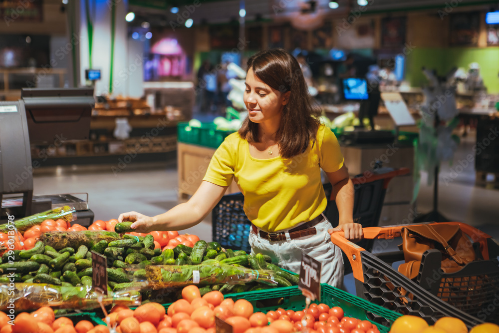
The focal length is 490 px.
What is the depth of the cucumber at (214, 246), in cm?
196.4
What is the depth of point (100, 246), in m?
1.778
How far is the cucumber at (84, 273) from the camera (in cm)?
163.5
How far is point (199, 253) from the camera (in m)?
1.848
